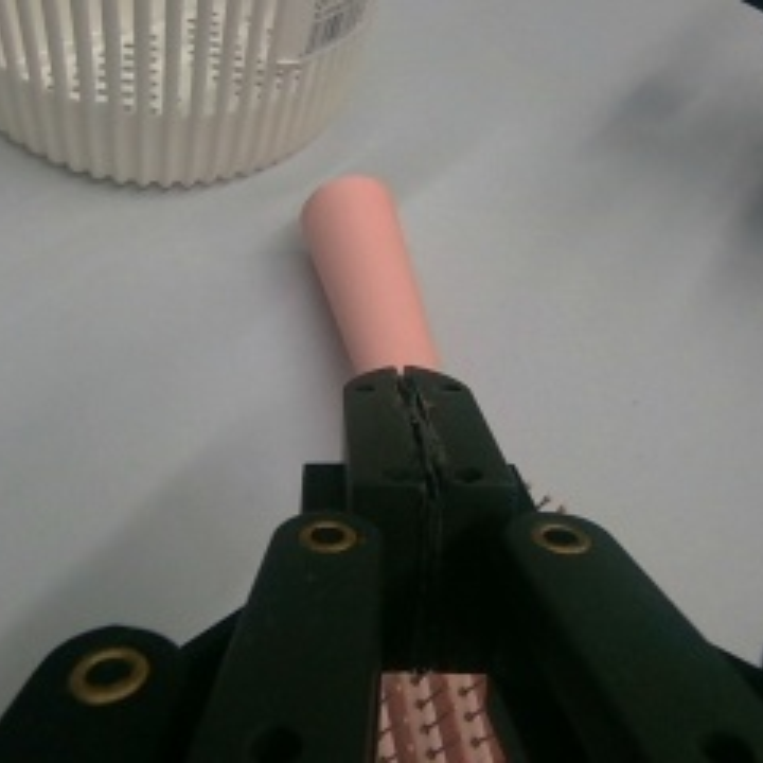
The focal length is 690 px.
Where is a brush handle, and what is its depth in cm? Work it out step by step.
Position in the image: (351, 227)
Edges: (324, 291), (409, 266)
Size in pixels = √((409 − 324)² + (291 − 266)²) = 89 px
Real size ≈ 2.6 cm
Distance from the camera = focal length × real size ÷ size in pixels = 690 × 2.6 ÷ 89 = 20.2 cm
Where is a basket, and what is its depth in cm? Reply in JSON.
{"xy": [154, 90], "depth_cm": 19.8}
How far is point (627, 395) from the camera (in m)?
0.229
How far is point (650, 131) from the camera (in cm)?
33.4
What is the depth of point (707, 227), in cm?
29.7
